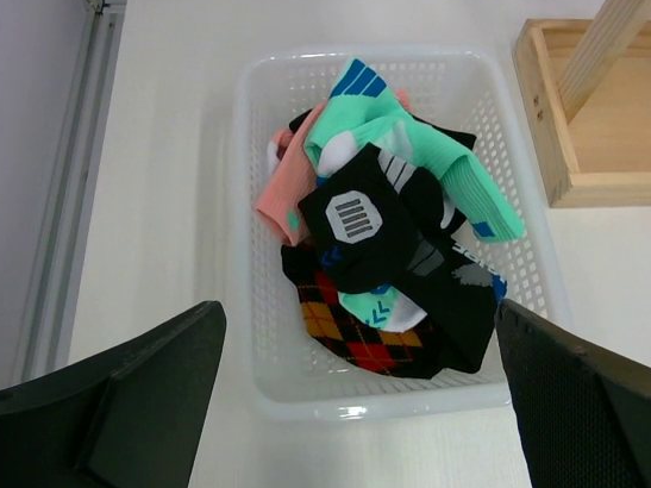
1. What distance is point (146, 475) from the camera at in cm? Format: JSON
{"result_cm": 10.0}
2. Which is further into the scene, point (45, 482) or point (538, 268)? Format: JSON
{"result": "point (538, 268)"}
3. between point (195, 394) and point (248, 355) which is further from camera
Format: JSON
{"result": "point (248, 355)"}
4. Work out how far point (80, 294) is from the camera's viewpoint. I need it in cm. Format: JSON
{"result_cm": 47.8}
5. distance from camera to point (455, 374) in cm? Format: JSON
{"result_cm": 40.2}
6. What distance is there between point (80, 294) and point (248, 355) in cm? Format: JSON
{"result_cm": 23.0}
